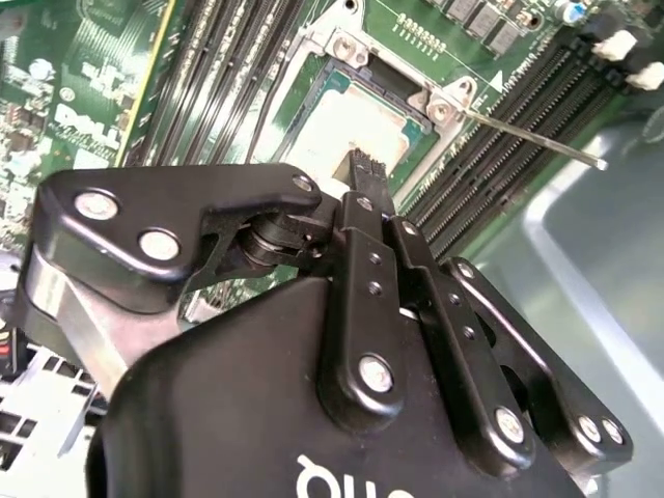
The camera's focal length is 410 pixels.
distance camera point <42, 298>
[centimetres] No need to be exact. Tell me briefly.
The distance between the lens and point <42, 298> is 7 centimetres.
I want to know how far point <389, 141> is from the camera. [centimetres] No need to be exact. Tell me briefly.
The z-distance from the camera to point <389, 141> is 18 centimetres.
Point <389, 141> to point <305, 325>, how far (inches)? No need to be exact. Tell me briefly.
The Euclidean distance from point <389, 141> to point <305, 325> measures 5 inches.
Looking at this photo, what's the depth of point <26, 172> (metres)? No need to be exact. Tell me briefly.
The z-distance from the camera to point <26, 172> is 0.19 metres.
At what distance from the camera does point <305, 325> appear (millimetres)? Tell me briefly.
The camera is separated from point <305, 325> by 79 millimetres.
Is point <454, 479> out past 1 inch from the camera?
Yes
